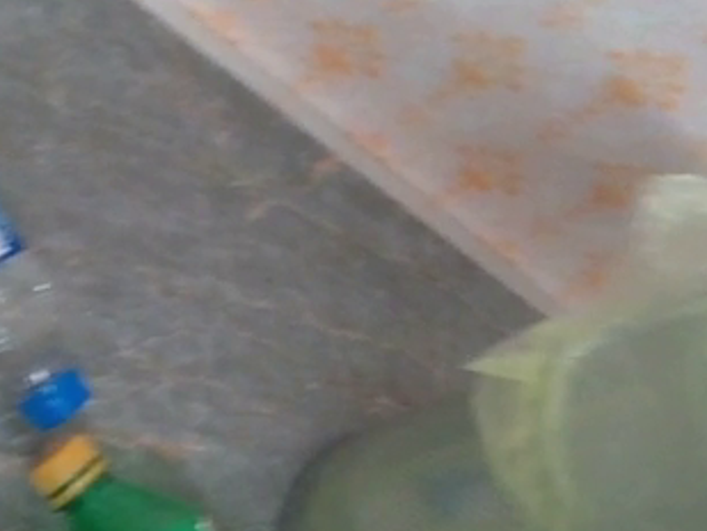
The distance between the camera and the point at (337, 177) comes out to 60.8 centimetres.
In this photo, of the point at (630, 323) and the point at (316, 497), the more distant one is the point at (316, 497).
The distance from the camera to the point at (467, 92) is 61.5 centimetres.
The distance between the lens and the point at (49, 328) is 37.5 centimetres.
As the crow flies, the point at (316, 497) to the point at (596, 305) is 21.0 centimetres.
